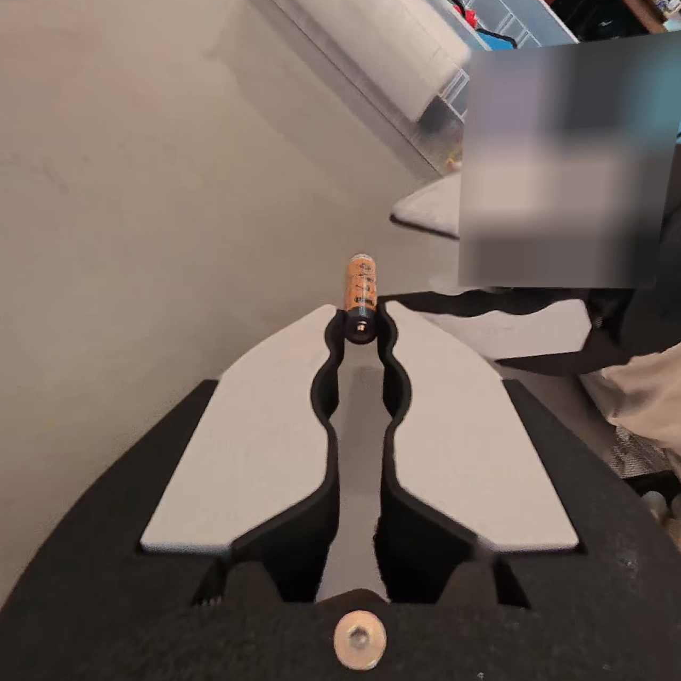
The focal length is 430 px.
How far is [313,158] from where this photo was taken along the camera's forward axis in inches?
12.71

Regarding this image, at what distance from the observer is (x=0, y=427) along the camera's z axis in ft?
0.572

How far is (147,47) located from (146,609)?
34.1cm

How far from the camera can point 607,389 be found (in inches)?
13.26

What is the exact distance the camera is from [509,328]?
164mm

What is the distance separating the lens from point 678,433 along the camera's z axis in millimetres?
316

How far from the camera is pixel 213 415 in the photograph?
87 millimetres

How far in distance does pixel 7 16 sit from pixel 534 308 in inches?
12.67

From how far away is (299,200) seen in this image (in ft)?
0.978

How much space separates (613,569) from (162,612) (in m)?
0.061

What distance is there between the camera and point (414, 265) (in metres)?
0.327

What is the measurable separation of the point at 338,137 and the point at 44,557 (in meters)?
0.347

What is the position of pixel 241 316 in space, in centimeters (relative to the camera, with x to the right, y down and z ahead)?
(-5.4, -1.4, 24.2)

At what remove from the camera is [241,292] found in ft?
0.811

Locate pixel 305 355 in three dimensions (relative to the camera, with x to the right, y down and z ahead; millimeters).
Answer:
(-8, 3, 103)

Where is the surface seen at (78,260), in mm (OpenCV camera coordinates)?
(-125, -39, 214)
